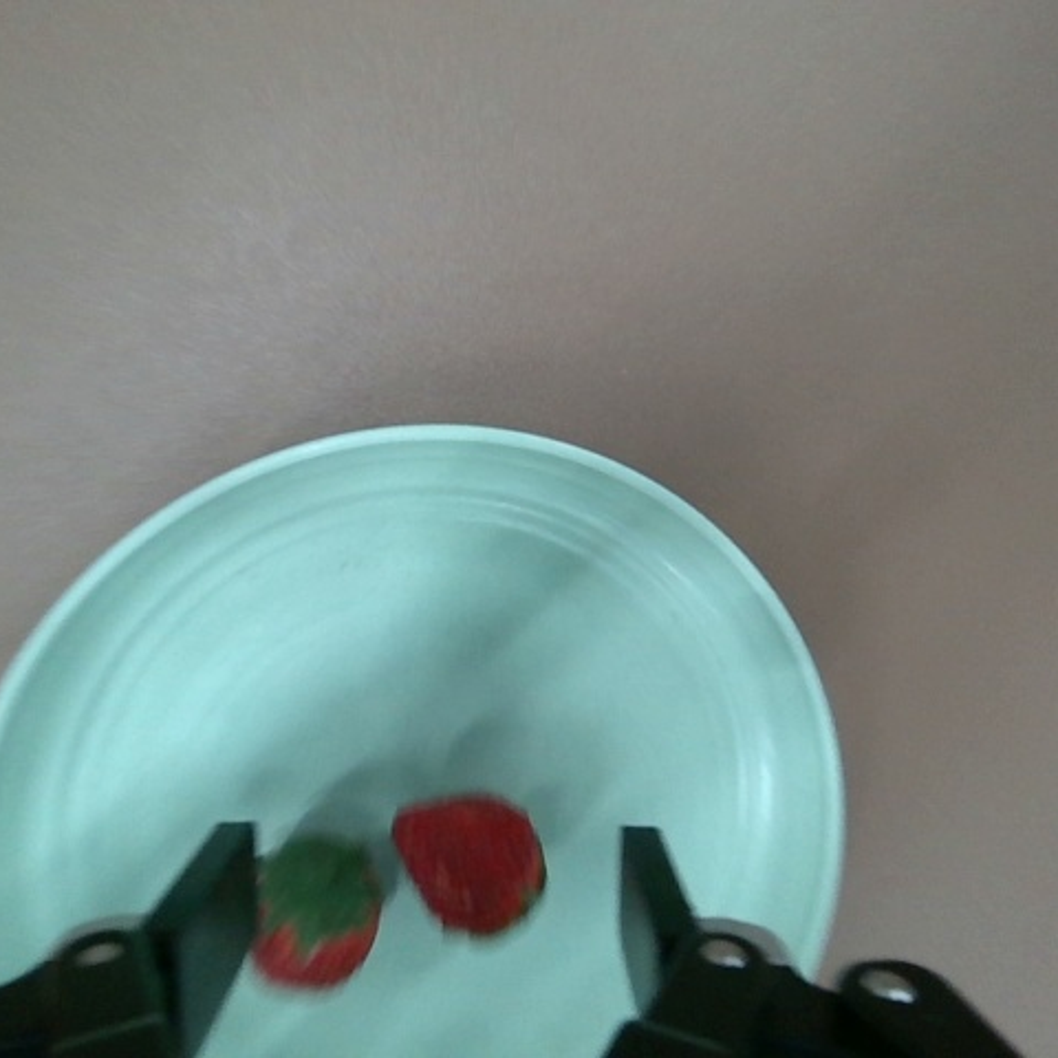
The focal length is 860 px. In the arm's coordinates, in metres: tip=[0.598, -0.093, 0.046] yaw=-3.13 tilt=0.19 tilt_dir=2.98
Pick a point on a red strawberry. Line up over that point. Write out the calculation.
Red strawberry: at (472, 854)
Going straight down, the gripper lands at: (422, 799)
Offset right in the image: about 0.009 m
Offset up in the image: about -0.007 m
Image right, in the arm's axes = (cos(yaw), sin(yaw)) = (cos(-3.13), sin(-3.13)) = (-1.000, -0.012)
Image up, in the arm's axes = (-sin(yaw), cos(yaw)) = (0.012, -1.000)
Move = offset right * image right + offset up * image up = 0.009 * (-1.000, -0.012) + (-0.007) * (0.012, -1.000) = (-0.009, 0.007) m
Target = tip + move = (0.598, -0.093) + (-0.009, 0.007) = (0.589, -0.086) m
Distance to move = sqrt((-0.009)^2 + 0.007^2) = 0.011 m
Lined up before the move (within 0.02 m)? 0.011 < 0.02, so yes
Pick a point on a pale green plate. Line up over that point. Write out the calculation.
Pale green plate: at (380, 618)
Going straight down, the gripper lands at: (422, 799)
Offset right in the image: about -0.008 m
Offset up in the image: about 0.039 m
Image right, in the arm's axes = (cos(yaw), sin(yaw)) = (cos(-3.13), sin(-3.13)) = (-1.000, -0.012)
Image up, in the arm's axes = (-sin(yaw), cos(yaw)) = (0.012, -1.000)
Move = offset right * image right + offset up * image up = -0.008 * (-1.000, -0.012) + 0.039 * (0.012, -1.000) = (0.008, -0.039) m
Target = tip + move = (0.598, -0.093) + (0.008, -0.039) = (0.606, -0.132) m
Distance to move = sqrt(0.008^2 + (-0.039)^2) = 0.040 m
Lined up before the move (within 0.02 m)? 0.040 >= 0.02, so no
